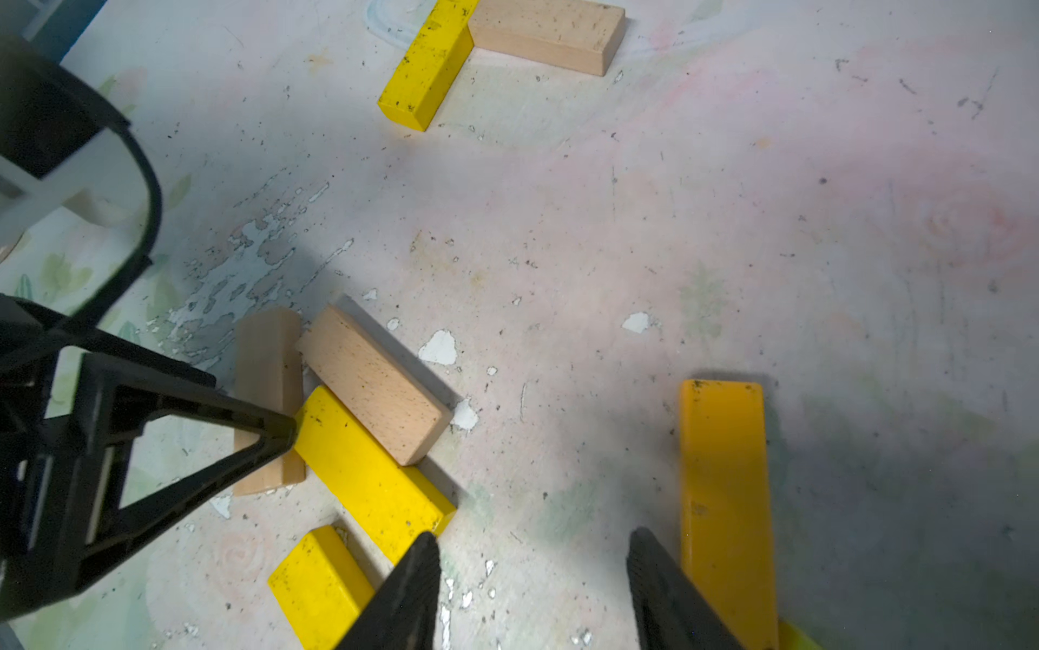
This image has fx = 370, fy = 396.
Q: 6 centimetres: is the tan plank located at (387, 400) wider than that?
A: No.
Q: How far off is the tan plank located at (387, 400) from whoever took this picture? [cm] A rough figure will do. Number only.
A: 18
